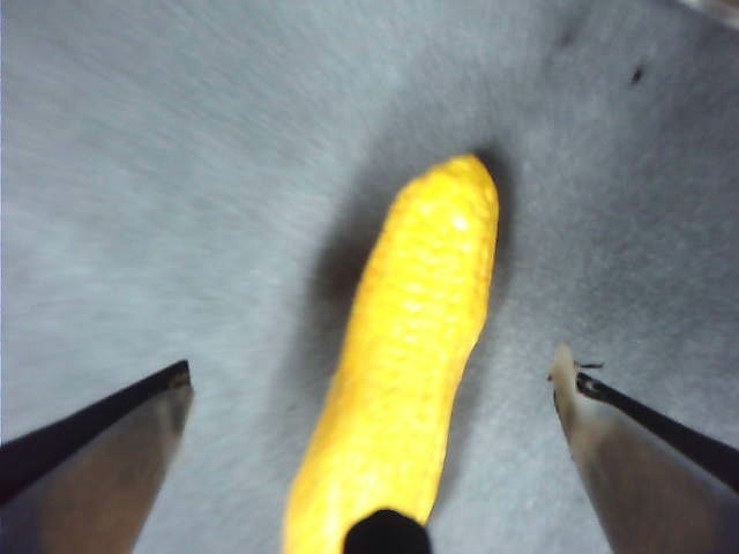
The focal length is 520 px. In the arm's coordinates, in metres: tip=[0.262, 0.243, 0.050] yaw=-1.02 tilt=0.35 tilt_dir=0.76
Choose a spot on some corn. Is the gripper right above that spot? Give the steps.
Corn: pixel (410, 347)
Going straight down, the gripper lands at: (380, 369)
Error right in the image ~ 0.008 m
Error up in the image ~ 0.006 m
Image right, in the arm's axes = (cos(yaw), sin(yaw)) = (cos(-1.02), sin(-1.02)) = (0.523, -0.852)
Image up, in the arm's axes = (-sin(yaw), cos(yaw)) = (0.852, 0.523)
Move = error right * image right + error up * image up = 0.008 * (0.523, -0.852) + 0.006 * (0.852, 0.523) = (0.009, -0.004) m
New position = tip + move = (0.262, 0.243) + (0.009, -0.004) = (0.271, 0.239) m
Distance to move = sqrt(0.009**2 + (-0.004)**2) = 0.010 m
Lined up (within 0.02 m)? 0.010 < 0.02, so yes
